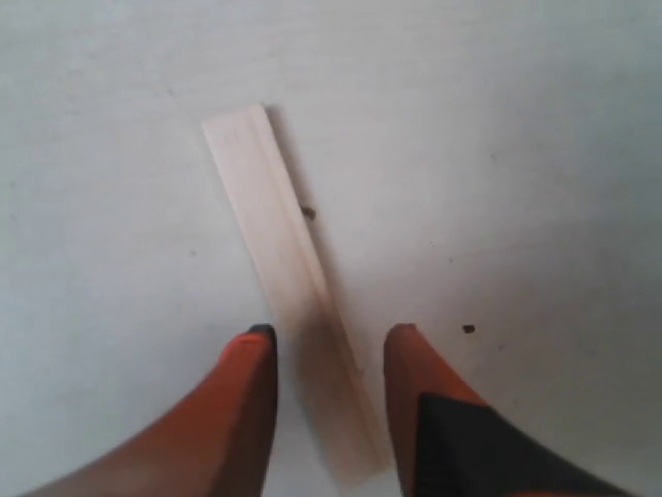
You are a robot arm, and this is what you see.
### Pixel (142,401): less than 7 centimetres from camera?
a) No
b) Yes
a

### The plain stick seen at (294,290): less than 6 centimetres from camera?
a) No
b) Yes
a

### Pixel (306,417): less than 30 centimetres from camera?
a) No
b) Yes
b

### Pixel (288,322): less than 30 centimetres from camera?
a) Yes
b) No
a

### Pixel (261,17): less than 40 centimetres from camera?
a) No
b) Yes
b

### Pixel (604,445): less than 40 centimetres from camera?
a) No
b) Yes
b

